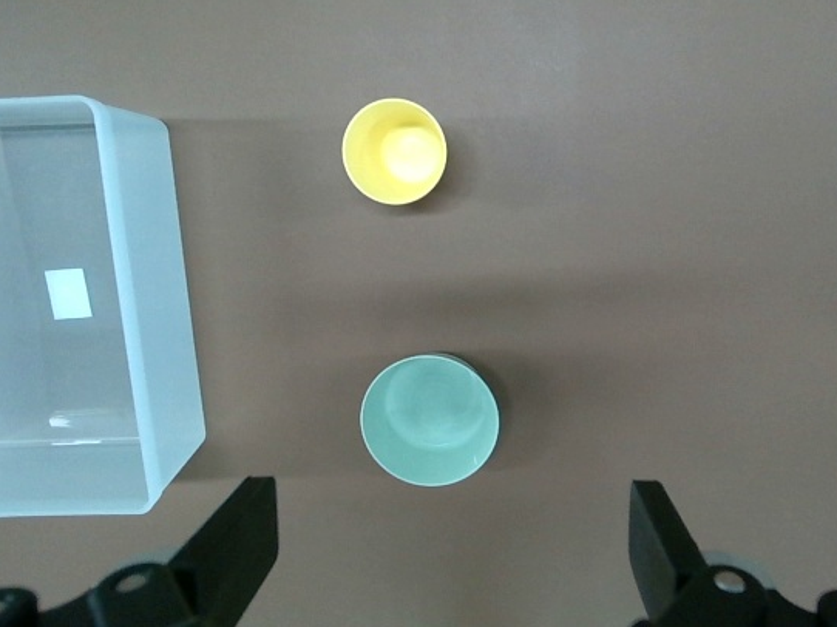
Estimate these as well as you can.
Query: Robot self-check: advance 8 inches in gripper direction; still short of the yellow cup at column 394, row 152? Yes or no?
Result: yes
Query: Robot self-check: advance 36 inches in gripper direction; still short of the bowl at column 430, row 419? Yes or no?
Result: no
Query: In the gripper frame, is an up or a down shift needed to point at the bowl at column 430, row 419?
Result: down
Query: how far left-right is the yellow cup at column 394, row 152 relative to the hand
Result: 7.7 centimetres left
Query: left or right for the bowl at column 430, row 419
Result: left
